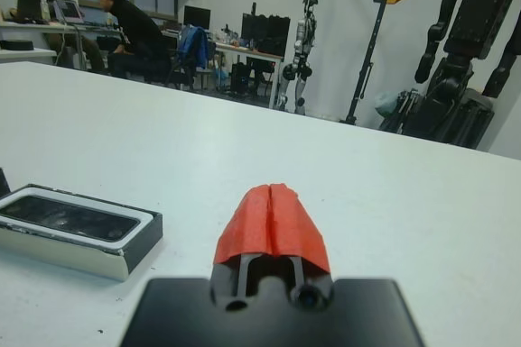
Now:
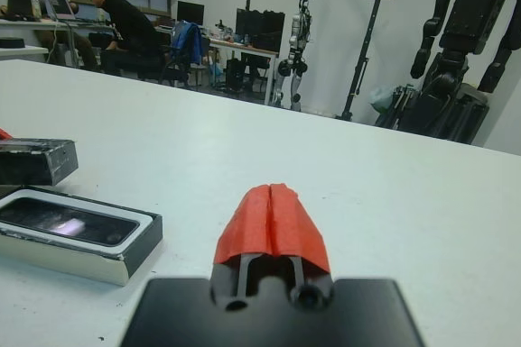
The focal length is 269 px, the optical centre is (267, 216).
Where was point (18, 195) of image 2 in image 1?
[24, 192]
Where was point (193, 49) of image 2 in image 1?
[199, 52]
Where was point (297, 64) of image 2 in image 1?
[302, 68]
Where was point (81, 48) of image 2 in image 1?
[89, 51]
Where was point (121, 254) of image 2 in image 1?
[121, 249]
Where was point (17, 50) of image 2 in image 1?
[26, 52]
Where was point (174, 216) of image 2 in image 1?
[175, 215]
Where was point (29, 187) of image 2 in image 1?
[35, 186]
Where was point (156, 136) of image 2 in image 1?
[160, 137]
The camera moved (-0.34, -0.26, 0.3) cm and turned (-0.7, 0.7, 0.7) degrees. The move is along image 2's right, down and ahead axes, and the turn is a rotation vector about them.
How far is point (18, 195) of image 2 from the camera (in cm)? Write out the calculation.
Match in image 1: (24, 192)
Lens distortion: small
With the camera's turn undone = (24, 192) rotated by (0.7, -0.7, -0.7) degrees = (17, 191)
Disparity in y = 191 - 195 = -4 px, too small to triangulate
Estimated depth: about 18.3 cm
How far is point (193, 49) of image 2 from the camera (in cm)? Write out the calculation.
Match in image 1: (199, 52)
Lens distortion: small
With the camera's turn undone = (199, 52) rotated by (0.7, -0.7, -0.7) degrees = (193, 48)
Disparity in y = 48 - 49 = -1 px, too small to triangulate
Estimated depth: about 215.9 cm
